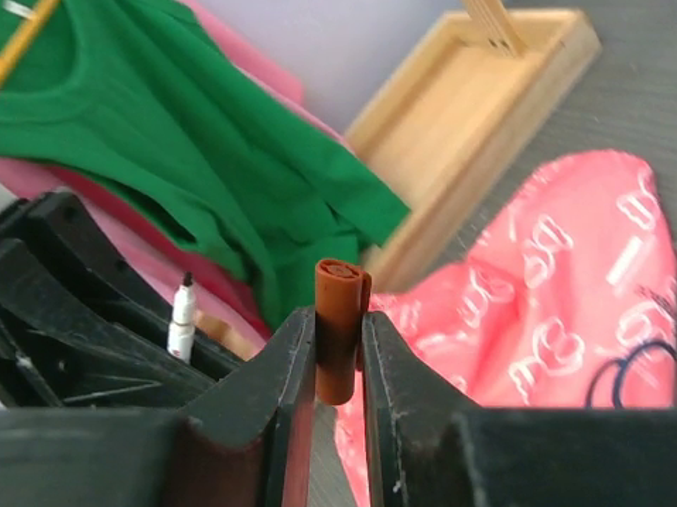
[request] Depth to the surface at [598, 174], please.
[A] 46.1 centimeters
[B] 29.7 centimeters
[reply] A
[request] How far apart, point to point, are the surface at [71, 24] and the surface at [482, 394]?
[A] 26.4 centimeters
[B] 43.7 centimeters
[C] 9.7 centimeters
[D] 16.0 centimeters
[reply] B
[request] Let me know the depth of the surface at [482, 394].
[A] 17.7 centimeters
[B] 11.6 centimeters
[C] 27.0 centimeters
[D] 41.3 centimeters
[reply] D
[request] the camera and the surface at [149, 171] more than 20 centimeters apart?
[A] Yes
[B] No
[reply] A
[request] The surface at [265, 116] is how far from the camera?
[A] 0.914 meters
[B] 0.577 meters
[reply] B
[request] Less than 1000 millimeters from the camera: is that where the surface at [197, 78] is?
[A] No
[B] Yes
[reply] B
